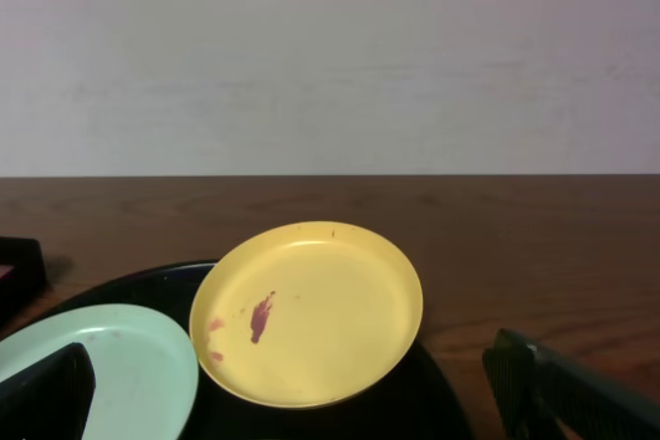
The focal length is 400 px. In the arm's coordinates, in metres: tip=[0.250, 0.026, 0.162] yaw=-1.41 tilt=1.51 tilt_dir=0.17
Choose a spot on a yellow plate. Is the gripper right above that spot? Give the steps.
Yellow plate: pixel (308, 308)
Where the gripper would land: below the image
Offset right in the image: about 0.012 m
Offset up in the image: about 0.195 m
Image right, in the arm's axes = (cos(yaw), sin(yaw)) = (cos(-1.41), sin(-1.41)) = (0.160, -0.987)
Image up, in the arm's axes = (-sin(yaw), cos(yaw)) = (0.987, 0.160)
Move = offset right * image right + offset up * image up = 0.012 * (0.160, -0.987) + 0.195 * (0.987, 0.160) = (0.194, 0.019) m
New position = tip + move = (0.250, 0.026) + (0.194, 0.019) = (0.444, 0.045) m
Length of the move = sqrt(0.194^2 + 0.019^2) = 0.195 m
Lined up (within 0.02 m)? 0.195 >= 0.02, so no
